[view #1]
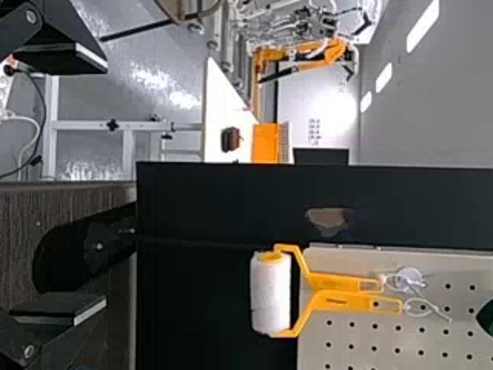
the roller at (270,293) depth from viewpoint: 0.34m
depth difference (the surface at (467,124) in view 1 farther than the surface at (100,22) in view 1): 0.81m
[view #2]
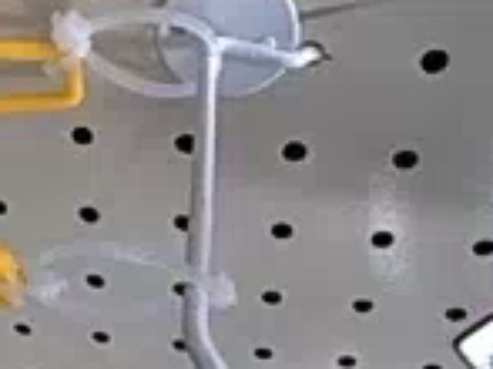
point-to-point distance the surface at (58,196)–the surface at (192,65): 0.06m
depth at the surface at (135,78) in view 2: 0.18m
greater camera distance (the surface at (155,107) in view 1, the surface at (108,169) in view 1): The surface at (155,107) in view 1
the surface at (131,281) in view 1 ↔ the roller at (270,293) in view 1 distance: 0.30m
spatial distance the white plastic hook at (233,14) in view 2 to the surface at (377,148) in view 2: 0.06m
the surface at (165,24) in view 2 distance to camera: 0.17m
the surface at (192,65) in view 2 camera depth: 0.18m
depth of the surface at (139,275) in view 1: 0.55m
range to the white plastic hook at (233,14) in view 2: 0.18m
